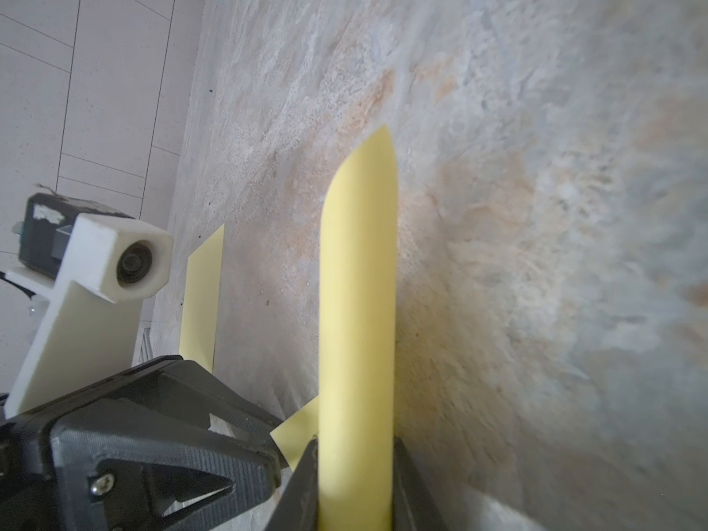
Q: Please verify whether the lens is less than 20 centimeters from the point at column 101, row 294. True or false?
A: True.
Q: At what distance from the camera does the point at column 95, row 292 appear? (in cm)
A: 12.6 centimeters.
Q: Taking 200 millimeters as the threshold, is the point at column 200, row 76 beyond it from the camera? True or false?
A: True.
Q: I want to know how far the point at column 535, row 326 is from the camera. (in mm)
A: 70 millimeters.
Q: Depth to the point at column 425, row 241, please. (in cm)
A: 9.8 centimeters.
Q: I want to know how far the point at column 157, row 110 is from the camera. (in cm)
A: 61.7 centimeters.
